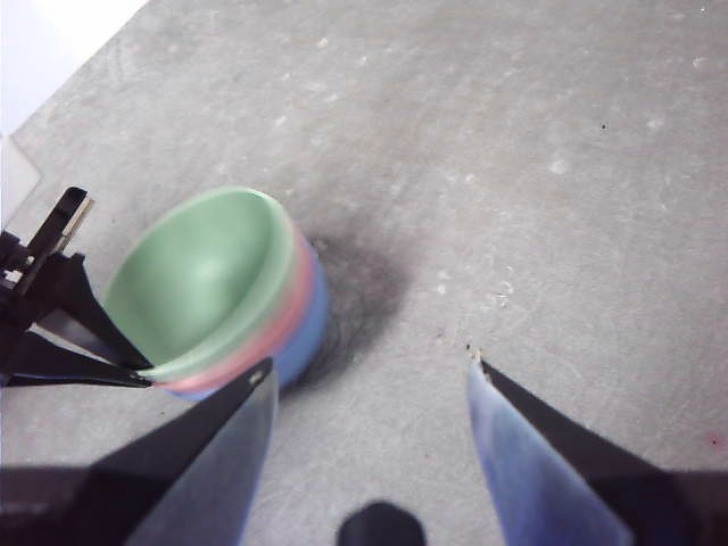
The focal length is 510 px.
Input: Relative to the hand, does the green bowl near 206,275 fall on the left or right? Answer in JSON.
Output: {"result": "left"}
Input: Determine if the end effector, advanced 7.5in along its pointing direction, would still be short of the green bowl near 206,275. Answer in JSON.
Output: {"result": true}
